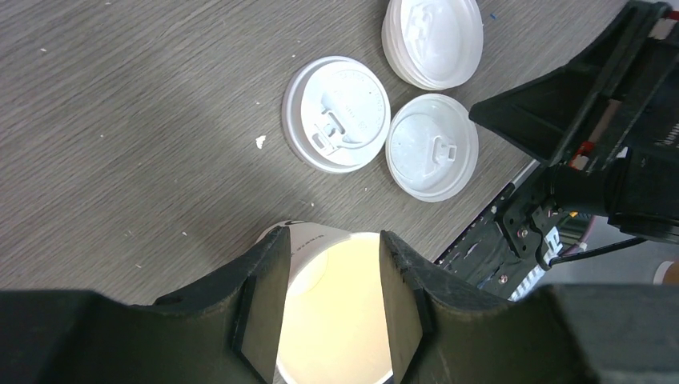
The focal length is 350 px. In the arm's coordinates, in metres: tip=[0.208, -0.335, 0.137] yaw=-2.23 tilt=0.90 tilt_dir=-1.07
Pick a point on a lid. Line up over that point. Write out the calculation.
Lid: at (432, 139)
Going straight down, the gripper lands at: (263, 207)
Offset right in the picture ≈ 0.151 m
Offset up in the picture ≈ 0.055 m
Picture right, in the arm's axes = (cos(yaw), sin(yaw)) = (cos(-2.23), sin(-2.23)) = (-0.612, -0.790)
Picture up, in the arm's axes = (-sin(yaw), cos(yaw)) = (0.790, -0.612)
Move = offset right × picture right + offset up × picture up = 0.151 × (-0.612, -0.790) + 0.055 × (0.790, -0.612) = (-0.049, -0.153) m
Goal = tip + move = (0.208, -0.335) + (-0.049, -0.153) = (0.159, -0.488) m
Length of the move = √((-0.049)² + (-0.153)²) = 0.161 m
Lined up already (within 0.02 m)? 0.161 ≥ 0.02, so no
